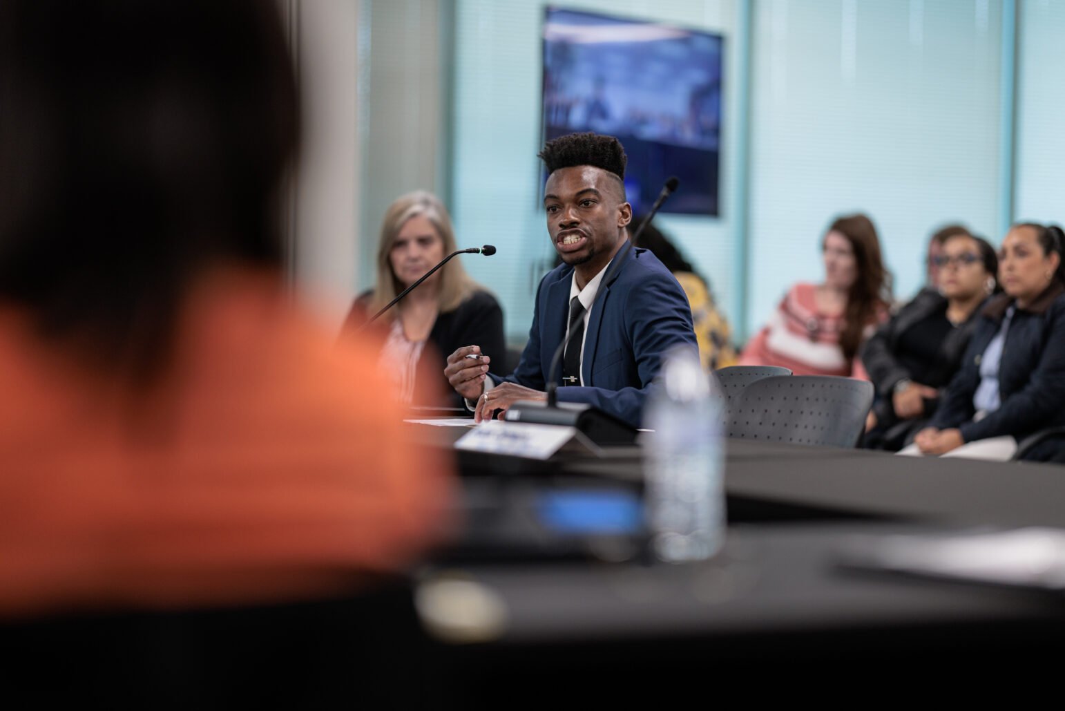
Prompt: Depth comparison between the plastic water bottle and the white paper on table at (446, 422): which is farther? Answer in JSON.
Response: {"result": "white paper on table"}

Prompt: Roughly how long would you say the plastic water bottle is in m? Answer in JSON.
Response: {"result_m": 0.23}

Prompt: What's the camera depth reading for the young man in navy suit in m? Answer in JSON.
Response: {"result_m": 3.52}

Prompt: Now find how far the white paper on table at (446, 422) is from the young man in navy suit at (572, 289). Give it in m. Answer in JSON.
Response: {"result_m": 0.56}

